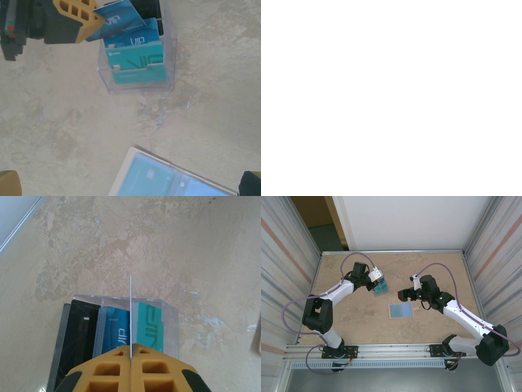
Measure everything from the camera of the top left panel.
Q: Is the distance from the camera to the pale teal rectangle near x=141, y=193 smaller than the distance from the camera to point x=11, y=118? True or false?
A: True.
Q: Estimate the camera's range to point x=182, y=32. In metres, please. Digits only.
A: 0.356
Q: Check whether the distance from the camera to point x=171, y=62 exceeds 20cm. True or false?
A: True.
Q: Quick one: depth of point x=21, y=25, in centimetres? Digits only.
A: 19.2
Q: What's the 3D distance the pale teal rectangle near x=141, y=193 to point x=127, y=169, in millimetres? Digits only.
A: 36
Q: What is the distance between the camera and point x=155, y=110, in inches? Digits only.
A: 12.5
